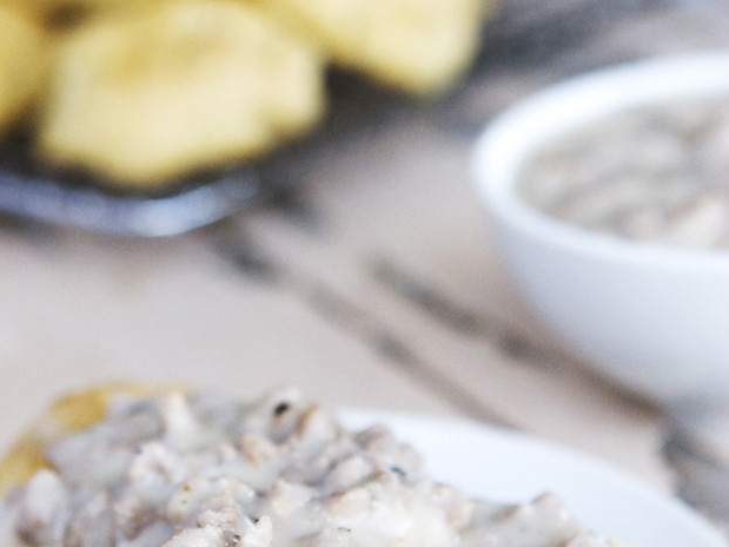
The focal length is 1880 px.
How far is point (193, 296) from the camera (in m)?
0.53
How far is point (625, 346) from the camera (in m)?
0.42
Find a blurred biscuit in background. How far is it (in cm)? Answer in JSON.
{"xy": [178, 87], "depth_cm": 52.7}
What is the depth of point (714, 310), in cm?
40.8
